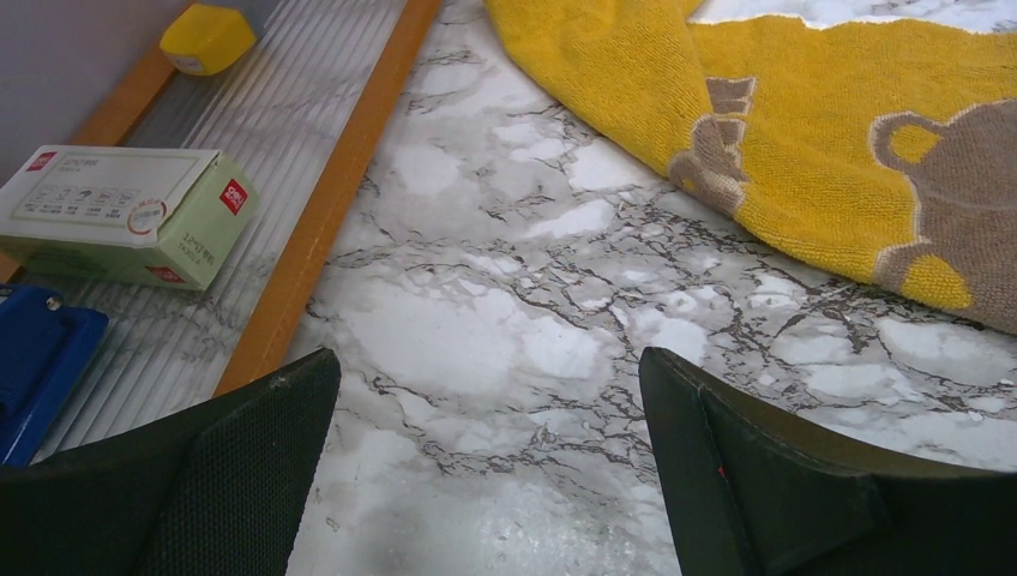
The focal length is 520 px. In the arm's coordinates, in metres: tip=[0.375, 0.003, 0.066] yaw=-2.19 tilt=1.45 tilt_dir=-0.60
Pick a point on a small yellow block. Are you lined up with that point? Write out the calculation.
Small yellow block: pixel (208, 36)
Where the gripper would land if lowered vertically: (516, 422)
Error right in the picture ≈ -0.184 m
Error up in the picture ≈ 0.240 m
Picture right, in the arm's axes = (cos(yaw), sin(yaw)) = (cos(-2.19), sin(-2.19)) = (-0.580, -0.814)
Picture up, in the arm's axes = (-sin(yaw), cos(yaw)) = (0.814, -0.580)
Move = error right × picture right + error up × picture up = -0.184 × (-0.580, -0.814) + 0.240 × (0.814, -0.580) = (0.302, 0.011) m
Goal = tip + move = (0.375, 0.003) + (0.302, 0.011) = (0.677, 0.014) m
Length of the move = √(0.302² + 0.011²) = 0.302 m
Lined up (within 0.02 m)? 0.302 ≥ 0.02, so no
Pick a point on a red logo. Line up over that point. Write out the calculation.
Red logo: pixel (166, 274)
Where the gripper would land if lowered vertically: (516, 422)
Error right in the picture ≈ -0.150 m
Error up in the picture ≈ 0.065 m
Picture right, in the arm's axes = (cos(yaw), sin(yaw)) = (cos(-2.19), sin(-2.19)) = (-0.580, -0.814)
Picture up, in the arm's axes = (-sin(yaw), cos(yaw)) = (0.814, -0.580)
Move = error right × picture right + error up × picture up = -0.150 × (-0.580, -0.814) + 0.065 × (0.814, -0.580) = (0.140, 0.084) m
Goal = tip + move = (0.375, 0.003) + (0.140, 0.084) = (0.515, 0.087) m
Length of the move = √(0.140² + 0.084²) = 0.163 m
Lined up already (within 0.02 m)? 0.163 ≥ 0.02, so no
